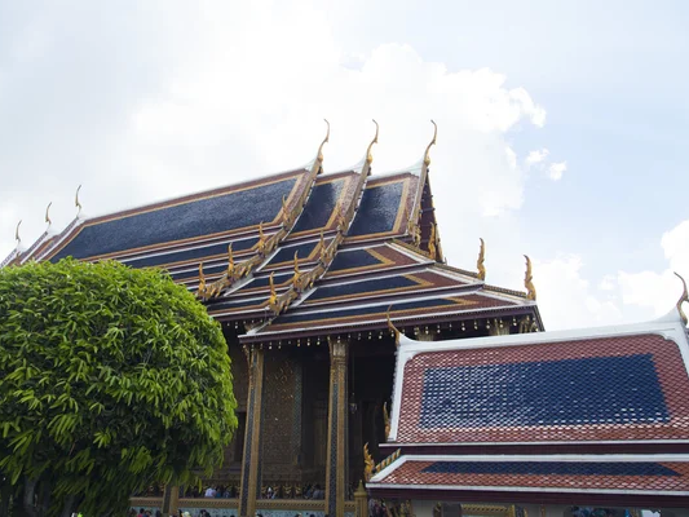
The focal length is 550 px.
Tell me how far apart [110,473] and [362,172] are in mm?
13394

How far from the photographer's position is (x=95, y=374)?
6.24 meters

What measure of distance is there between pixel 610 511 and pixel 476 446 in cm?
632

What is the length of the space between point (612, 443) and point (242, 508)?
8038mm

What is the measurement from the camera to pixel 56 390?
5983 mm

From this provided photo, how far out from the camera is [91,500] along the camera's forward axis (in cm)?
636

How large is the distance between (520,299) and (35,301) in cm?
800

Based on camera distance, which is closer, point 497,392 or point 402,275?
point 497,392

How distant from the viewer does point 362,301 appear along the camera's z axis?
12.1 meters

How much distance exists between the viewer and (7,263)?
22153 millimetres

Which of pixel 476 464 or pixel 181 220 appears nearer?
pixel 476 464

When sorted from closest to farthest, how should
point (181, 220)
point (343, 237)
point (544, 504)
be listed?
point (544, 504)
point (343, 237)
point (181, 220)

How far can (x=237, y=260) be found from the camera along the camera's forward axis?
1594 centimetres

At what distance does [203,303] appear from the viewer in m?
13.6

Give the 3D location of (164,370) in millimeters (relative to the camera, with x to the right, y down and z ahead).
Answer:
(-2171, 1350, 6657)

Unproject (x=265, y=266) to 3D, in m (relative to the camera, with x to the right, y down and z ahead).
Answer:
(-2.21, 0.24, 15.49)

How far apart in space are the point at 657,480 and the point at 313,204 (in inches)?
570

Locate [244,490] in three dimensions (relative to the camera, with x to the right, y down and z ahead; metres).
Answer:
(-2.01, 4.68, 11.14)

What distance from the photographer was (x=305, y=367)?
43.4 ft

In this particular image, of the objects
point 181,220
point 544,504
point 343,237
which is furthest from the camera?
point 181,220

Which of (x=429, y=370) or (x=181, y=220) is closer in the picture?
(x=429, y=370)

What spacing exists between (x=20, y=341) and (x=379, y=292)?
7.47m

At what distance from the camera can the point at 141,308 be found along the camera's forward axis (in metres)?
7.09
